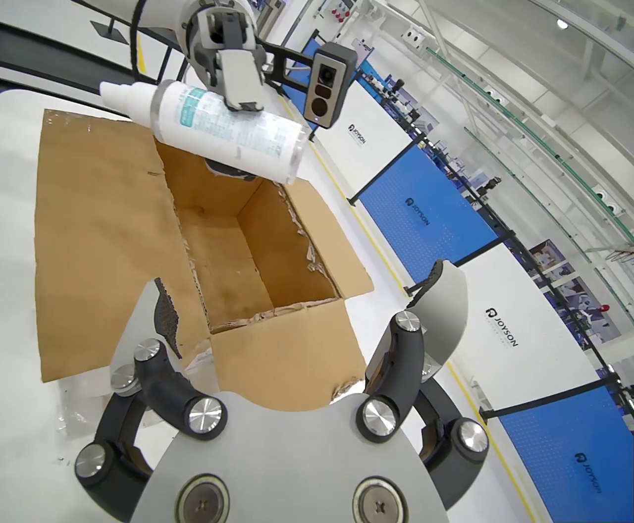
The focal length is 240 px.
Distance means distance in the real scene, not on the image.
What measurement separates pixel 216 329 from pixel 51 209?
178 millimetres

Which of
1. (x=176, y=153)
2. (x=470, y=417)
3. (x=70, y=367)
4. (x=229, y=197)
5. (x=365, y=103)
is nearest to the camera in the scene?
(x=70, y=367)

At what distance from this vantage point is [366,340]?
1799 millimetres

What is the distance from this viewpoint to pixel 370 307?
209.9 cm

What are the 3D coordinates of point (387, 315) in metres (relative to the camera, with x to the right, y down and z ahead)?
(0.815, 0.508, 2.199)

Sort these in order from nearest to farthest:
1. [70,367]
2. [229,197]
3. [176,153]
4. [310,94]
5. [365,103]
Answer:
[70,367], [310,94], [176,153], [229,197], [365,103]

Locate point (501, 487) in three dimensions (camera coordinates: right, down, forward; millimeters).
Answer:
(1761, 1907, 1837)

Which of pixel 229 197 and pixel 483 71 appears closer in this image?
pixel 229 197

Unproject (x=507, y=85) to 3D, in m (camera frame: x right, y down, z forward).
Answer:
(4.246, -3.520, 4.333)

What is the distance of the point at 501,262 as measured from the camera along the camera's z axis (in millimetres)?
2254

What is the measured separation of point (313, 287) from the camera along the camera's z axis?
42.9 centimetres

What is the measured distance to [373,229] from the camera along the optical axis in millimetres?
3243

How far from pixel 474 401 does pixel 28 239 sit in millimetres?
3280

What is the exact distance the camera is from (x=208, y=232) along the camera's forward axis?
0.51 meters

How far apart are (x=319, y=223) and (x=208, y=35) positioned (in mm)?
332

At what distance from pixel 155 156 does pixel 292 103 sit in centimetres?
458.6

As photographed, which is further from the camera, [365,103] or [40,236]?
[365,103]

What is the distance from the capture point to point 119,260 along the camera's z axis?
22.0 centimetres

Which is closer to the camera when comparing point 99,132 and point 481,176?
point 99,132

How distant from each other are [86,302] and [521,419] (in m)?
3.32

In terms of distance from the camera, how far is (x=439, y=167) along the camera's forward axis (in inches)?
108.22

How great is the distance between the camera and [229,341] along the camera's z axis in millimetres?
241

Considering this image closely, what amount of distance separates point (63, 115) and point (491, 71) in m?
7.08
